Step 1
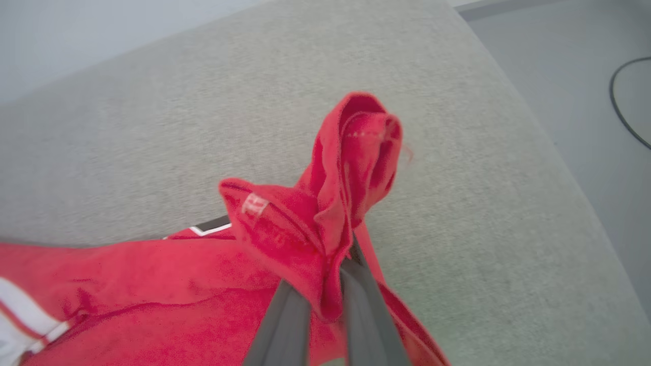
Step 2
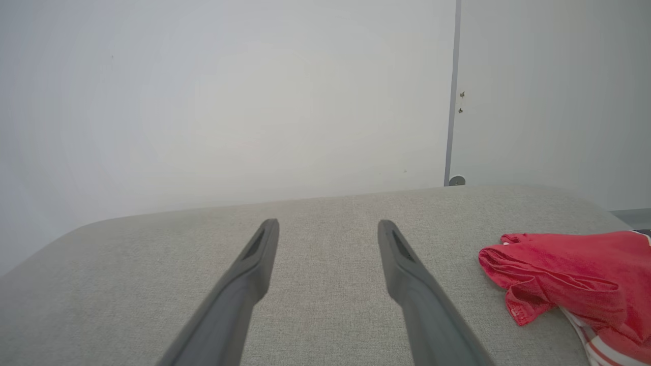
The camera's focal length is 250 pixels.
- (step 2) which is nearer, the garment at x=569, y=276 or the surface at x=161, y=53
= garment at x=569, y=276
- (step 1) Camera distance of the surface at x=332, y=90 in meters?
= 0.225
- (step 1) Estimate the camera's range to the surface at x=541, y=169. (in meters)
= 0.174
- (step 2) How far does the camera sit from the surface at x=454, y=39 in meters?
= 0.524
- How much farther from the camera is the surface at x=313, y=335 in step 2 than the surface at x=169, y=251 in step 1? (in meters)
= 0.077
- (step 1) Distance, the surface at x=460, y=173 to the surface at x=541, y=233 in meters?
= 0.061
